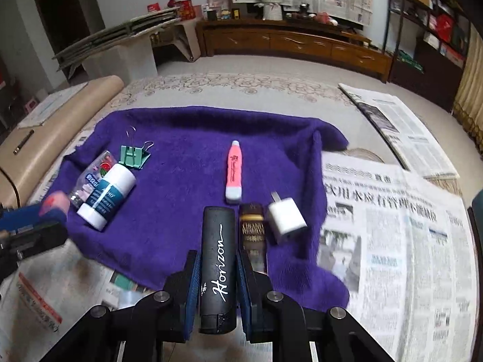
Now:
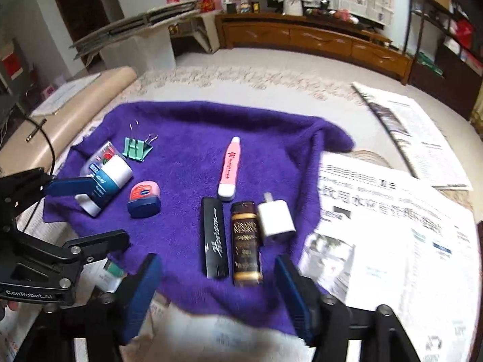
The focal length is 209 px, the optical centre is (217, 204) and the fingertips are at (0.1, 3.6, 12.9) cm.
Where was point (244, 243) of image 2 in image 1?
[251, 244]
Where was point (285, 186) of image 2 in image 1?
[289, 186]
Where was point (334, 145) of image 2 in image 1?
[331, 144]
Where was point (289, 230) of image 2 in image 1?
[302, 227]
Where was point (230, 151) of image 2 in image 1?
[232, 154]
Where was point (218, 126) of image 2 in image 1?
[216, 131]
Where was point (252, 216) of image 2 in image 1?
[259, 217]
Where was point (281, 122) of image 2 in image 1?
[278, 124]
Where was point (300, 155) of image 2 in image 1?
[300, 156]
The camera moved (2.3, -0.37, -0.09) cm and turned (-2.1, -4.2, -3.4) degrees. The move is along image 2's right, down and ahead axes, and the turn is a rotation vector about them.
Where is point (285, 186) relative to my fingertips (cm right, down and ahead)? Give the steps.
In image 1: (289, 186)
Lens distortion: small
With the camera's turn undone = (289, 186) rotated by (2.1, 4.2, 3.4) degrees = (308, 183)
Parallax in x = 308 − 285 = 23 px
Pixels from centre = 308 − 217 = 91 px
Depth = (focal length × move right − pixels from centre × move ahead) / parallax = (209 × 2.3 − 91 × (-0.09)) / 23 = (480.7 − (-8.19)) / 23 = 488.89 / 23 = 21.3 cm
Right of the camera ≈ 7.2 cm
Down from the camera ≈ -1.8 cm
Offset = (right, down, depth) − fingertips = (7.2, -1.8, 21.3) − (0.1, 3.6, 12.9) = (7.1, -5.4, 8.4) cm
If I closed now, would that point be between the fingertips? no
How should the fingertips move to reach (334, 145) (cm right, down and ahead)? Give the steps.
In image 1: (331, 144)
Lens distortion: significant, but it mostly cancels in the depth
With the camera's turn undone = (331, 144) rotated by (2.1, 4.2, 3.4) degrees = (357, 140)
Parallax in x = 357 − 334 = 23 px
Pixels from centre = 357 − 217 = 140 px
Depth = (focal length × move right − pixels from centre × move ahead) / parallax = (209 × 2.3 − 140 × (-0.09)) / 23 = (480.7 − (-12.6)) / 23 = 493.3 / 23 = 21.4 cm
Right of the camera ≈ 13.9 cm
Down from the camera ≈ -7.1 cm
Offset = (right, down, depth) − fingertips = (13.9, -7.1, 21.4) − (0.1, 3.6, 12.9) = (13.8, -10.7, 8.5) cm
If I closed now, would that point be between the fingertips? no
